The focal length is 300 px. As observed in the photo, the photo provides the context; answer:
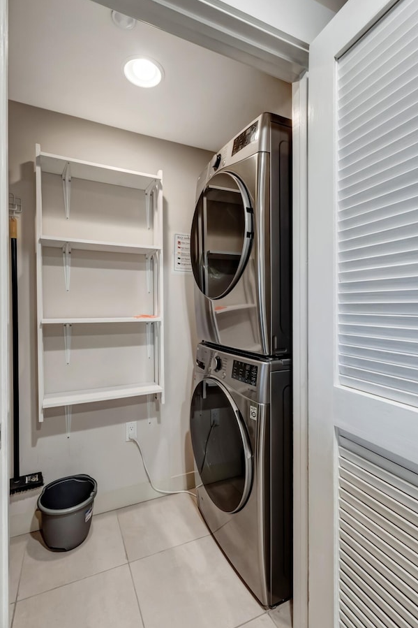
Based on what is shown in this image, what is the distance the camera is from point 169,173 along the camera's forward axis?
2037 mm

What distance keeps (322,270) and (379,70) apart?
1.71 ft

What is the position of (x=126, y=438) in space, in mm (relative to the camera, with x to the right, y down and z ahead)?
(-526, 792, 1946)

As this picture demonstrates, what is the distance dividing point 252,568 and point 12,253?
73.2 inches

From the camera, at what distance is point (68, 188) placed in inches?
69.2

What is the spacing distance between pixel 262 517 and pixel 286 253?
41.3 inches

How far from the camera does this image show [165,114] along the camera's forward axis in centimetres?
172

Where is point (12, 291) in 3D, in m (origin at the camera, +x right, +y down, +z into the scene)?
(-1.02, -0.12, 1.57)

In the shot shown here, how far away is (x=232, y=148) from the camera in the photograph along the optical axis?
1369 millimetres

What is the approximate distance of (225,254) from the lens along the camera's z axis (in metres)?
1.42

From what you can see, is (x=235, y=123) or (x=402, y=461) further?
(x=235, y=123)

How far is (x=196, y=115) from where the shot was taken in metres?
1.74

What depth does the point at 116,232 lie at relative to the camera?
1912 mm

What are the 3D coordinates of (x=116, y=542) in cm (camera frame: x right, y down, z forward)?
(-50, 122, 164)

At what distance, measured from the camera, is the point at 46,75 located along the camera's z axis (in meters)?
1.42

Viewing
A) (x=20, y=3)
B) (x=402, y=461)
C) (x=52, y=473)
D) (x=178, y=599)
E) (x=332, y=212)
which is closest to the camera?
(x=402, y=461)

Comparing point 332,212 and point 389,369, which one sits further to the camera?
point 332,212

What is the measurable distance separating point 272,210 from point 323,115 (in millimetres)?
343

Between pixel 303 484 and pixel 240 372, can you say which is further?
pixel 240 372

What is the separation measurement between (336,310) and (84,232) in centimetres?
153

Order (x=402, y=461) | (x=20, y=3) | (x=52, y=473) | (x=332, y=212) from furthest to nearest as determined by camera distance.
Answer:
(x=52, y=473), (x=20, y=3), (x=332, y=212), (x=402, y=461)

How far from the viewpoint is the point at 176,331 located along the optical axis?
2086 millimetres

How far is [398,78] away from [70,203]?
5.42 ft
